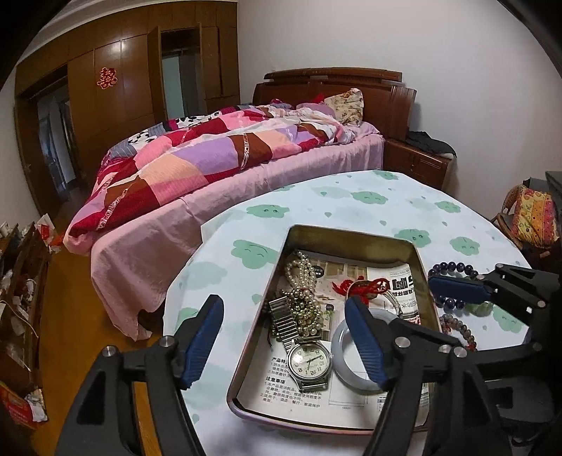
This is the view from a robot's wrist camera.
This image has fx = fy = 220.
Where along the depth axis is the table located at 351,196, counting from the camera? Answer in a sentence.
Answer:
The camera sees the table located at 351,196 at a depth of 37.1 cm.
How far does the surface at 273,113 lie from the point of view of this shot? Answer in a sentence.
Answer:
The distance from the camera to the surface at 273,113 is 142.6 cm.
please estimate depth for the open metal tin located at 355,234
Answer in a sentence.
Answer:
The depth of the open metal tin located at 355,234 is 23.0 cm.
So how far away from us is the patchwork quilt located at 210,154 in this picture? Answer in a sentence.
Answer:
The image puts the patchwork quilt located at 210,154 at a depth of 77.0 cm.
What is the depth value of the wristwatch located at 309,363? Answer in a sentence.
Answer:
From the lens, the wristwatch located at 309,363 is about 14.6 cm away.
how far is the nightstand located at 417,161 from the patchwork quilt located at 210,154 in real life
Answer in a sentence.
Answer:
The 3D distance between the patchwork quilt located at 210,154 and the nightstand located at 417,161 comes to 136.7 cm.
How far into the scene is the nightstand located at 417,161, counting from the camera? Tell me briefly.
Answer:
The nightstand located at 417,161 sits 126.2 cm from the camera.
